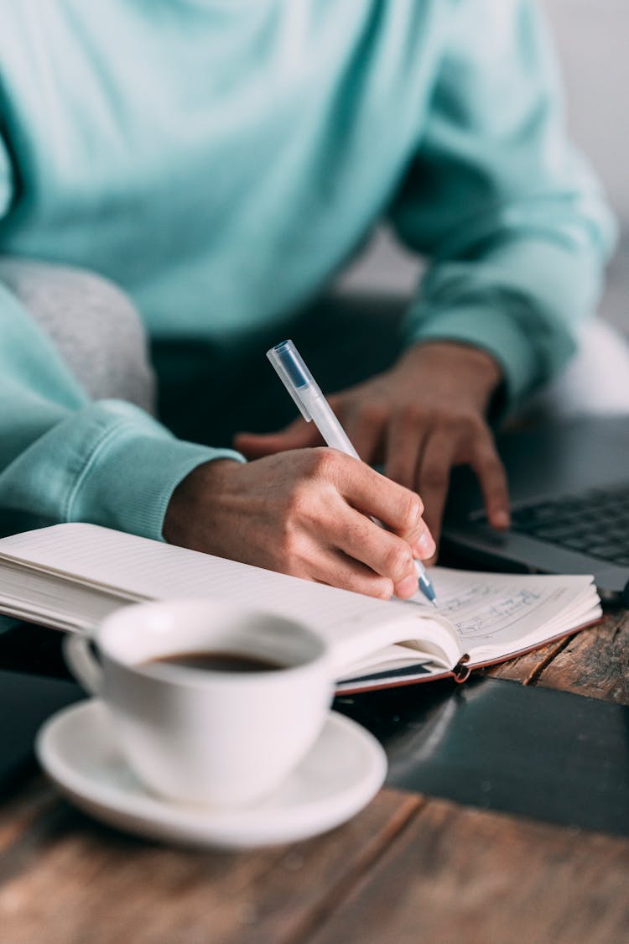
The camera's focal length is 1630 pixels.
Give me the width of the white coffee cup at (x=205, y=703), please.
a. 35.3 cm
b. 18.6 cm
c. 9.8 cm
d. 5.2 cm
c.
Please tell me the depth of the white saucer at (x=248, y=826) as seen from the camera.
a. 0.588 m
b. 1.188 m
a.
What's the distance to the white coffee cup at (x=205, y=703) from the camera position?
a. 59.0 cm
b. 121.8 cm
a.
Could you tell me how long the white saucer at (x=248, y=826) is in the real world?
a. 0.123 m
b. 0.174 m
a.
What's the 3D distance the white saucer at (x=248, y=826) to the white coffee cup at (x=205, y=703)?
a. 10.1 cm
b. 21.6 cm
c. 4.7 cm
c.
